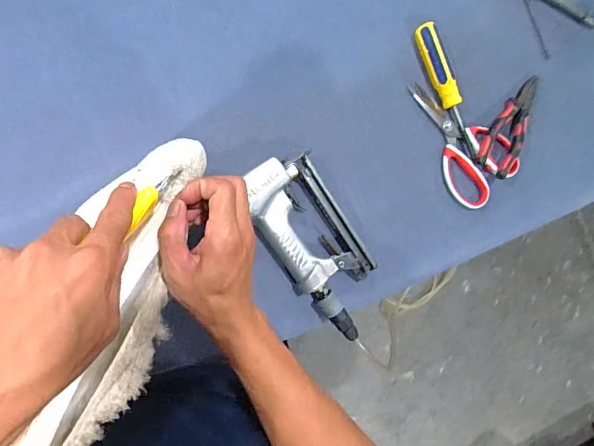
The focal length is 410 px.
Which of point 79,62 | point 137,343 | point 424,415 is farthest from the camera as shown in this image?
point 424,415

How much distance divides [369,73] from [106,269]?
0.433 m

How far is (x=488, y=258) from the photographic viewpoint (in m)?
1.361

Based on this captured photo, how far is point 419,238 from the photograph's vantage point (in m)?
0.587

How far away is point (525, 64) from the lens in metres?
0.586

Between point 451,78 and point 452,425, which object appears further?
point 452,425

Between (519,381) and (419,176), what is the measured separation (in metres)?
1.201

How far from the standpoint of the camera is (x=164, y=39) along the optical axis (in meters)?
0.514

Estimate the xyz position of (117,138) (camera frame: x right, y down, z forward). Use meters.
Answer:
(-0.222, -0.105, 0.509)

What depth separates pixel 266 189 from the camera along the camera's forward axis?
49.9 centimetres

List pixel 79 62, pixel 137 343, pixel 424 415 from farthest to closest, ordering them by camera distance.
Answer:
pixel 424 415 > pixel 79 62 > pixel 137 343

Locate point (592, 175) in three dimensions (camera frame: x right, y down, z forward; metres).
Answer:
(0.440, -0.071, 0.613)

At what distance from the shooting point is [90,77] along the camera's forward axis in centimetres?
49.9

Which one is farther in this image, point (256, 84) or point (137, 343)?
point (256, 84)

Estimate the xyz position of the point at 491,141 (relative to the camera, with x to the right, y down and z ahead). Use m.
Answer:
(0.263, -0.110, 0.557)

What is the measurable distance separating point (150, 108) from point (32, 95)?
0.447ft

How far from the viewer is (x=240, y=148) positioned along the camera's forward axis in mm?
532

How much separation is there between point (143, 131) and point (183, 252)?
0.818 feet

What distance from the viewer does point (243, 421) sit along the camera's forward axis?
37.1cm

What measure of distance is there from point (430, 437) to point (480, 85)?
46.05 inches

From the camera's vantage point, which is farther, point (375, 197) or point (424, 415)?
point (424, 415)

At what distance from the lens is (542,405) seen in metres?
1.410

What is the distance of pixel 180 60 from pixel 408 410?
4.061 ft
